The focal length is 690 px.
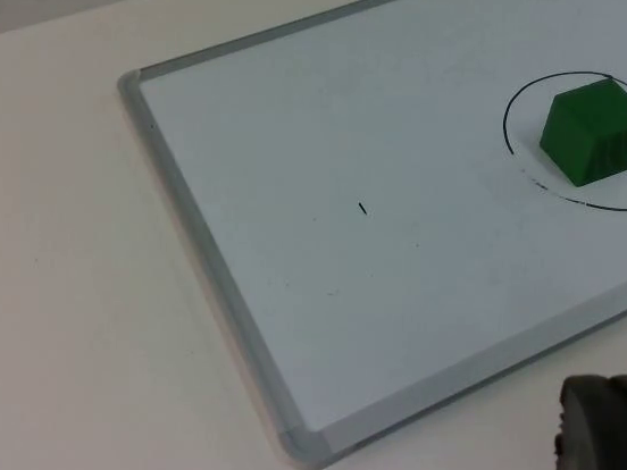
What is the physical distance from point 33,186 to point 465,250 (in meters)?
0.33

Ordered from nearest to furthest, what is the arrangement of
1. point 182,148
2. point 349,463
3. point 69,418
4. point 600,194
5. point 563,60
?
point 349,463, point 69,418, point 600,194, point 182,148, point 563,60

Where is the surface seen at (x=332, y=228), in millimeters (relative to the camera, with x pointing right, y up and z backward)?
(13, 4, -493)

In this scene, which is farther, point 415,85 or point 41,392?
point 415,85

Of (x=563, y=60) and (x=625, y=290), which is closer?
(x=625, y=290)

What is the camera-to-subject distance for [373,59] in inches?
24.17

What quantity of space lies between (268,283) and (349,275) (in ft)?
0.18

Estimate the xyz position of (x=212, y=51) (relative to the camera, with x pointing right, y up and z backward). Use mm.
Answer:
(-91, 166, -636)

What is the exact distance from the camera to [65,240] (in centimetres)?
50.4

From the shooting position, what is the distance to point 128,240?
501 millimetres

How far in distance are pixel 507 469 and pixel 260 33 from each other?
442 mm

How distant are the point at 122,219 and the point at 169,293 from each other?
0.08m

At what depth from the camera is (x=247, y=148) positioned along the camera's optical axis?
55.2 cm

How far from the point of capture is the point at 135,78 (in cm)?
61.8

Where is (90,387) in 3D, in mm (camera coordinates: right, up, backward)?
(-134, -92, -427)

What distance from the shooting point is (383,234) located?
1.597 feet

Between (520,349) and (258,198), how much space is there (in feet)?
0.70

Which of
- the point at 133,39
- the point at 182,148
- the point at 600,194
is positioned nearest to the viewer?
the point at 600,194

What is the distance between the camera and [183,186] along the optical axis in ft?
1.74

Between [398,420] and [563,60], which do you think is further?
[563,60]

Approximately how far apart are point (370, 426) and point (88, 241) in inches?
9.57

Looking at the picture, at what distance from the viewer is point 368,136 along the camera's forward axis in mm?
551

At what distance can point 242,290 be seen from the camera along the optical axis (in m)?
0.47
